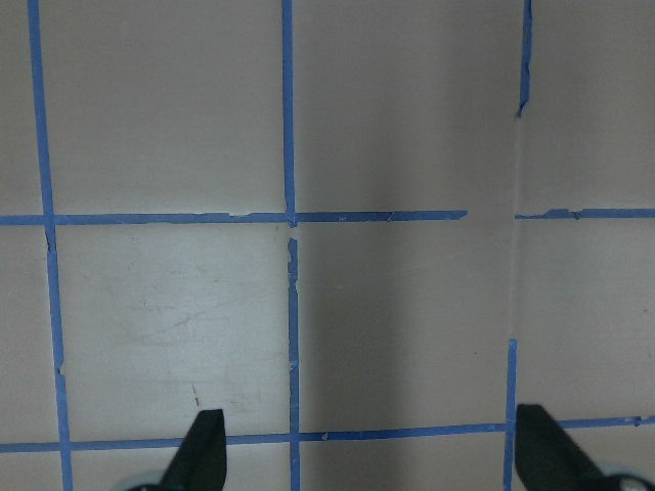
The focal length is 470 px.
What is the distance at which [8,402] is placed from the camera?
1.608ft

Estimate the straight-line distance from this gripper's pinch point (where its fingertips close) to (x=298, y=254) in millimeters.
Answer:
340

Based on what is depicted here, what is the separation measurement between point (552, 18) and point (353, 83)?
0.709ft

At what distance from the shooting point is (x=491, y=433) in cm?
53.4

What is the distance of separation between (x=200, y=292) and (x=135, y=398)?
0.439 feet

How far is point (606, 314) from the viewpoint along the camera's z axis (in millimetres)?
528

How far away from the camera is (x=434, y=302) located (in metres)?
0.511

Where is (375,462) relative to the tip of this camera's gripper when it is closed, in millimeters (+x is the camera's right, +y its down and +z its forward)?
(36, 185, 367)

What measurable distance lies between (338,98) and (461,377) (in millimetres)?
329

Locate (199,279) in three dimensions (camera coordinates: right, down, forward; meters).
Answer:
(-0.138, 0.036, 0.490)

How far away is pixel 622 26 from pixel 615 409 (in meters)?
0.423

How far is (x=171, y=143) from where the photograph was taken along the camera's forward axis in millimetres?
472

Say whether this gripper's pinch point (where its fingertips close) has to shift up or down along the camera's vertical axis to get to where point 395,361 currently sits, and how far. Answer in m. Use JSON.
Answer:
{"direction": "down", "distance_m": 0.069}

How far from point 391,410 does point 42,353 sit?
0.373 meters

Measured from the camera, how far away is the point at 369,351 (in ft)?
1.681

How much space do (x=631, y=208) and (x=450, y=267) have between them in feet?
0.691

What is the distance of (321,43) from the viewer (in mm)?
471

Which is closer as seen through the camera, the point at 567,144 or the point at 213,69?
the point at 213,69

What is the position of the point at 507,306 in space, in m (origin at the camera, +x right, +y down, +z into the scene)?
(0.192, 0.067, 0.518)

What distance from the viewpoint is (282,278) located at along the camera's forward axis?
0.496m

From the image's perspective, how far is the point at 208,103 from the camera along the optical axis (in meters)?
0.470

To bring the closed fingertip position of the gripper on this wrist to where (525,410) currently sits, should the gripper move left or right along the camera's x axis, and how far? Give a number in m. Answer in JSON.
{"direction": "right", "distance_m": 0.045}

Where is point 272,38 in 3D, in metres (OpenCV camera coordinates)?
(-0.059, -0.204, 0.467)
